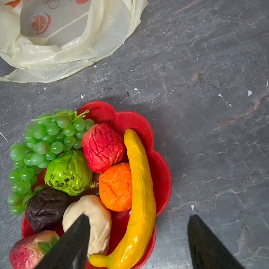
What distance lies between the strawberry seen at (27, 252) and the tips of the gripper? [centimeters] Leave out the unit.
18.9
